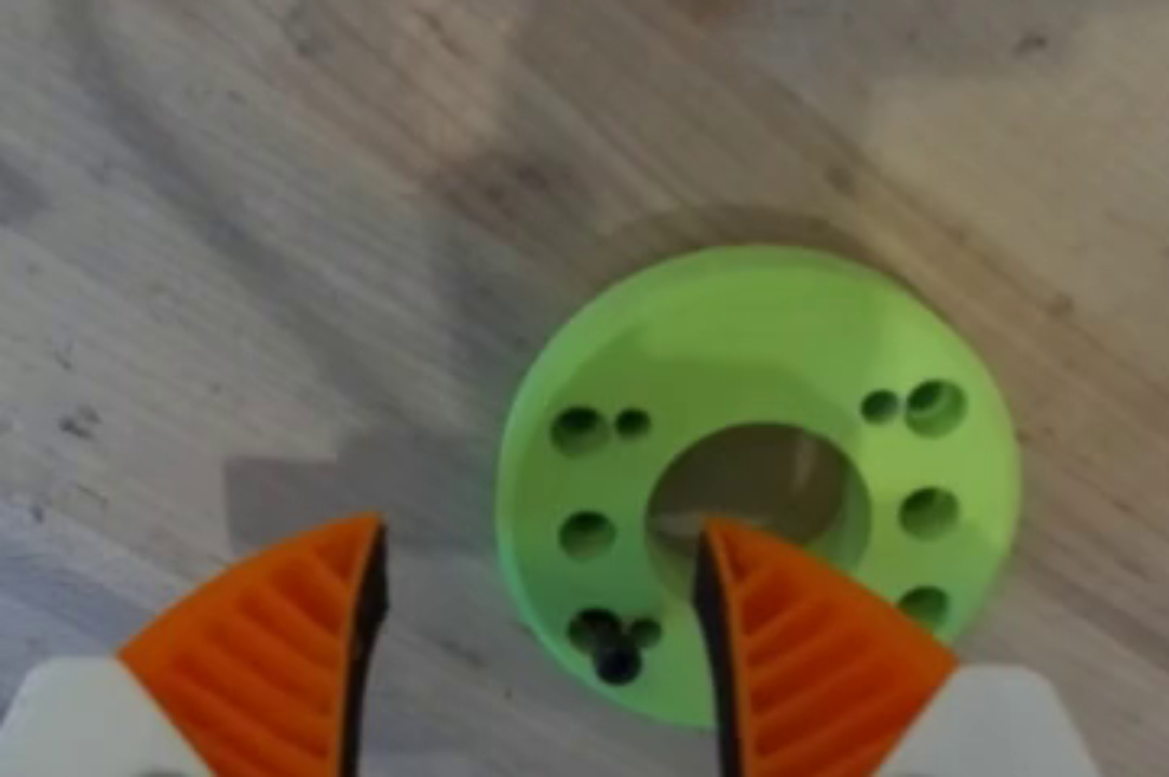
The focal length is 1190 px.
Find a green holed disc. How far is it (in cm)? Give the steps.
Pixel: (756, 331)
Endpoints: (498, 560), (996, 383)
Apparent size = sqrt((996 - 498)**2 + (560 - 383)**2) = 529 px
Real size ~ 8.6 cm
Depth = focal length * real size / apparent size = 1190 * 8.6 / 529 = 19.3 cm
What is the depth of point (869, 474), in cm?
19.5
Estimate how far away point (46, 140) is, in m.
0.197
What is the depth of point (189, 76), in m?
0.191
